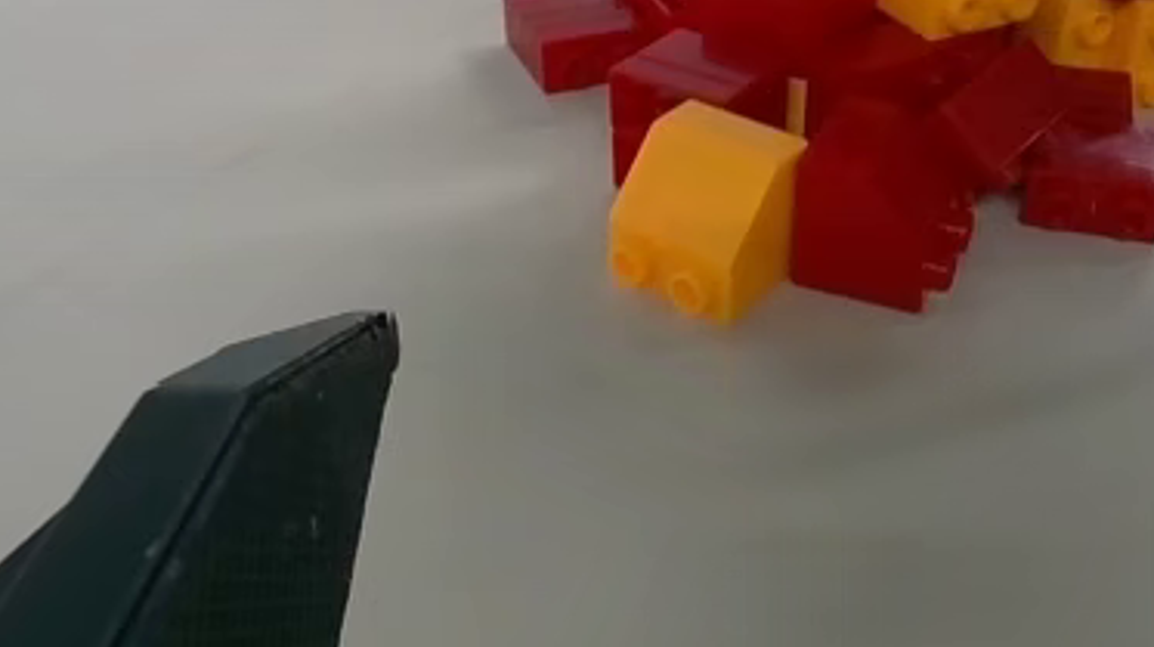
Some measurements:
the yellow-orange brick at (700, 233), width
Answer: Approx. 3.6 cm
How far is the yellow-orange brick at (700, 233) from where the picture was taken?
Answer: Approx. 24.2 cm
